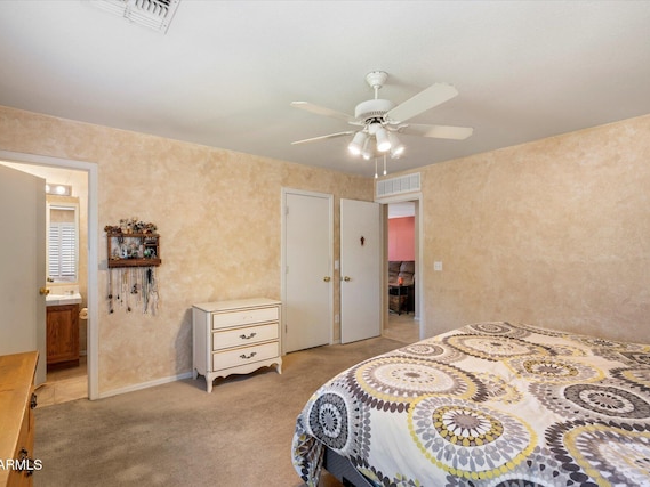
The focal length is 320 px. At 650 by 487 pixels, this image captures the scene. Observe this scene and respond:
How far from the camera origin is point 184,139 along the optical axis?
318 centimetres

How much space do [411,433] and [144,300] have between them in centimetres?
272

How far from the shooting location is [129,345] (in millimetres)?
2940

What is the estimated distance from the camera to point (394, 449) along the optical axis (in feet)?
4.07

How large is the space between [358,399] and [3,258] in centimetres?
312

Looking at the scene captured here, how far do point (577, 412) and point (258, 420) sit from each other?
6.65 ft

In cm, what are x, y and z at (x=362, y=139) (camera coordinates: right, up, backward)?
(24, 66, -204)

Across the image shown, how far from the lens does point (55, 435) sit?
2.23m

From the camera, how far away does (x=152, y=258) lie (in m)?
3.01

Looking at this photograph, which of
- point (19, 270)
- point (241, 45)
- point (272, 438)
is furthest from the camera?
point (19, 270)

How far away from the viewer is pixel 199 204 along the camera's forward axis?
3.32 m

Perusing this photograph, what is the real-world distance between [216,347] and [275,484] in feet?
4.68

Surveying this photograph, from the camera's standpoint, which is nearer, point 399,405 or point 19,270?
point 399,405

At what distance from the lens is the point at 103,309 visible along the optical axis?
2827 millimetres

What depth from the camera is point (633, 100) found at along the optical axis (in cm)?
234

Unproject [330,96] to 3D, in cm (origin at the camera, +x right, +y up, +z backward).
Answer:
(4, 102, -222)

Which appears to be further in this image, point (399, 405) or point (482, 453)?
point (399, 405)

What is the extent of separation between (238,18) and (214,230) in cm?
226

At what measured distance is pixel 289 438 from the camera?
220cm

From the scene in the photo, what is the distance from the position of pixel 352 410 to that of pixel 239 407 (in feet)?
5.16

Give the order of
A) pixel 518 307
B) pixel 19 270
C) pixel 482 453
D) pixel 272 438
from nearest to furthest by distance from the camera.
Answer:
pixel 482 453
pixel 272 438
pixel 19 270
pixel 518 307

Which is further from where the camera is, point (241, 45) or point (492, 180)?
point (492, 180)

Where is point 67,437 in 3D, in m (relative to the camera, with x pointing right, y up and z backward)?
(-1.76, -1.33, -2.20)
